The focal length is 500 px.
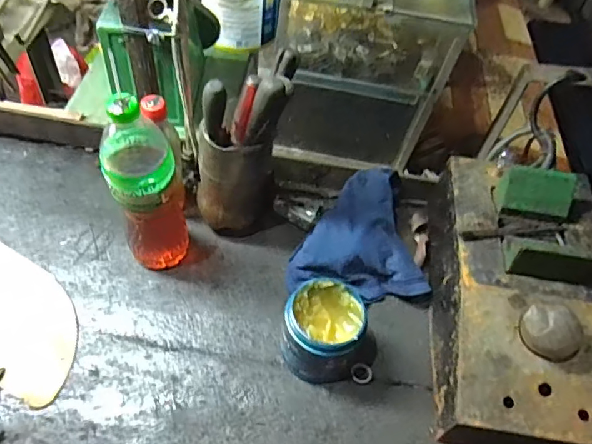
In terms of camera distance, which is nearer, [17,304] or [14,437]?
[14,437]

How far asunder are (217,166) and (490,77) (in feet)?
2.14

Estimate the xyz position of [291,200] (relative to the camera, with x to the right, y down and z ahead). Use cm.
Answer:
(-0.8, -3.2, 75.3)

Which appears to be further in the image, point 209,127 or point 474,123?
point 474,123

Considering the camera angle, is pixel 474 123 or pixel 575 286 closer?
pixel 575 286

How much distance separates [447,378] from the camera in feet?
1.94

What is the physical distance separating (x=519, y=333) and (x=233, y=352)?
33.0 centimetres

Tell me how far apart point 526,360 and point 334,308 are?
0.21 metres

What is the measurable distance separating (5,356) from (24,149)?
356 millimetres

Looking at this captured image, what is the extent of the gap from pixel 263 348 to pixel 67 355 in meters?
0.24

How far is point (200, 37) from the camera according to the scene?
931 millimetres

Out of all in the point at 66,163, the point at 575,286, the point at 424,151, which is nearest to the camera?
the point at 575,286

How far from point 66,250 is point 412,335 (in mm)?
486

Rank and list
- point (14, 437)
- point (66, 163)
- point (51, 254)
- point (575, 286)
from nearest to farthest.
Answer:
point (14, 437) < point (575, 286) < point (51, 254) < point (66, 163)

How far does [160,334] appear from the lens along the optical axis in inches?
24.65

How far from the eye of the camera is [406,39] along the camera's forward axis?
742 millimetres

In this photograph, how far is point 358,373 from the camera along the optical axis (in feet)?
2.04

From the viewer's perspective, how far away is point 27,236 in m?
0.69

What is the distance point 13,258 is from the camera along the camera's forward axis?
0.67 meters

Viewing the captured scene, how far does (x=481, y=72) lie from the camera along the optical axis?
1.02 meters

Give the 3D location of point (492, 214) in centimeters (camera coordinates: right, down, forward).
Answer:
(24.1, -0.9, 64.2)

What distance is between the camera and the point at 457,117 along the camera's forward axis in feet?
3.02

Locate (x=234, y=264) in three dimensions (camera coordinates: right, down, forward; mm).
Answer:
(-88, 59, 699)
